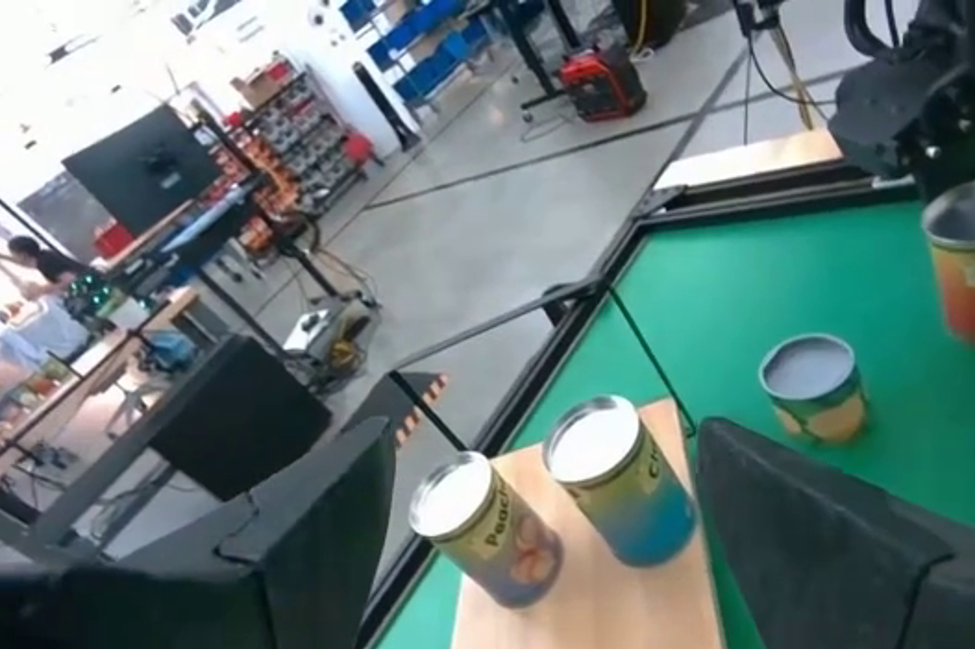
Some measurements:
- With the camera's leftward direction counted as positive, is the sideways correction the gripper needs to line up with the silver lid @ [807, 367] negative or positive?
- Negative.
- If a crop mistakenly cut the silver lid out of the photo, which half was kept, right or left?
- Left.
